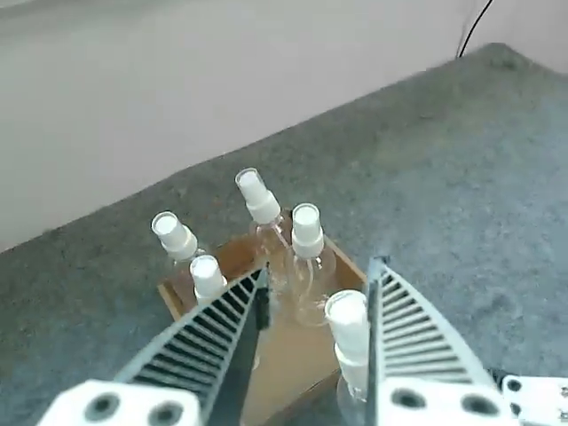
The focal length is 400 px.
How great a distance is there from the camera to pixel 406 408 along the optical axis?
72 mm

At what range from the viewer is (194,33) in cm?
43.4

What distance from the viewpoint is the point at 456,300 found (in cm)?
36.9

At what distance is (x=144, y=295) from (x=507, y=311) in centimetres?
34.4

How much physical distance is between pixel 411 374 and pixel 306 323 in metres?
0.294

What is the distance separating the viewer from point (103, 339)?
1.246 feet

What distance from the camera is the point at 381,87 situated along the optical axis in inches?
24.89

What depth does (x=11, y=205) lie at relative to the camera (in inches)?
17.38

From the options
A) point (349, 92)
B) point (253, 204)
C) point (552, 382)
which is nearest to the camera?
point (552, 382)

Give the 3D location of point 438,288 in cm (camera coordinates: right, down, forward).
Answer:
(14.6, 7.2, 37.9)

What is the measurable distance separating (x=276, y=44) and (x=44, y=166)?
300 mm

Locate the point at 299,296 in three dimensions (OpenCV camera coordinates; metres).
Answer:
(0.015, 0.081, 0.382)

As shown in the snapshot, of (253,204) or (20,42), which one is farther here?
(20,42)

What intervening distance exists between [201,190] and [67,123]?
16.1 cm

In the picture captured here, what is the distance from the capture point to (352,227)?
44.0cm

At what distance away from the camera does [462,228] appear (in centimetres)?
42.5

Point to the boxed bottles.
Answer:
(311, 282)

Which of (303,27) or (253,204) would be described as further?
(303,27)
